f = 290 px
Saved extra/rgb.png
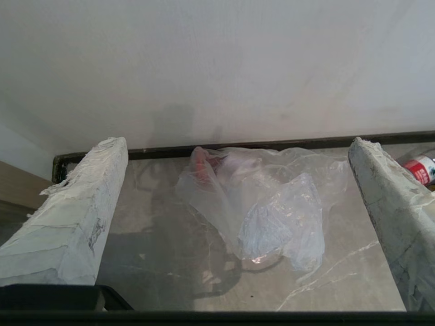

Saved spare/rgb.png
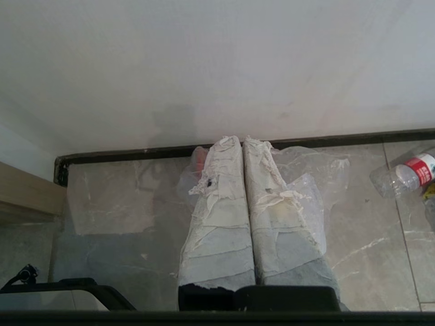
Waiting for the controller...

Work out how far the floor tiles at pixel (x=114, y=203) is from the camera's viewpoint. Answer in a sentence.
It's about 27.9 inches away.
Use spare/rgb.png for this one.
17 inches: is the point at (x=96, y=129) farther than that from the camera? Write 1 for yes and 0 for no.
1
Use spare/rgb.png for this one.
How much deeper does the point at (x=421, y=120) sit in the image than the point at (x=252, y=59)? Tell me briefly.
Around 8.6 inches, I think.
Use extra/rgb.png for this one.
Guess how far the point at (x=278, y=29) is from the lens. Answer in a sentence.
That's 14.2 inches.
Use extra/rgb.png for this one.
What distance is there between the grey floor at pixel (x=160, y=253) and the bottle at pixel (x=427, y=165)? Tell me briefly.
approx 24.3 inches
